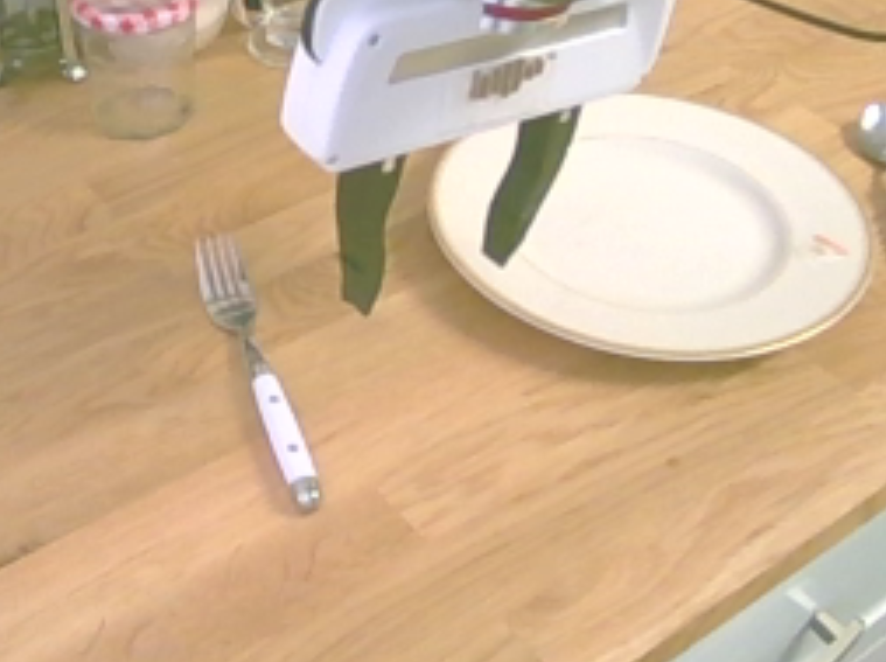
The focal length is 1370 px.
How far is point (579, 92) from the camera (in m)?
0.642
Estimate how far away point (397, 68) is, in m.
0.572
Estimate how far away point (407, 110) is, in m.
0.585
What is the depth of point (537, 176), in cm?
67.4
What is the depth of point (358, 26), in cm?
54.4
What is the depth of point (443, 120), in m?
0.601
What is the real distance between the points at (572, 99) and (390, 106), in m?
0.112
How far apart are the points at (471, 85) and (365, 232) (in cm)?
8.6
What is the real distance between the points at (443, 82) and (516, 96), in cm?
4.9
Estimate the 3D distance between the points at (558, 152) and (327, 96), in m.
0.165
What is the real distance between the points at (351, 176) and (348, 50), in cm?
9.1
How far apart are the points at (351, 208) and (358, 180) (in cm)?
2.1
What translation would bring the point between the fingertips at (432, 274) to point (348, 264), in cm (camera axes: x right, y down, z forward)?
-4.4, -0.7, -2.9
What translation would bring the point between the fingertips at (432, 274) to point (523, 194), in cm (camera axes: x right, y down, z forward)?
4.4, -4.1, -1.2
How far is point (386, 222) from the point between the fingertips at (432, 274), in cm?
7.2
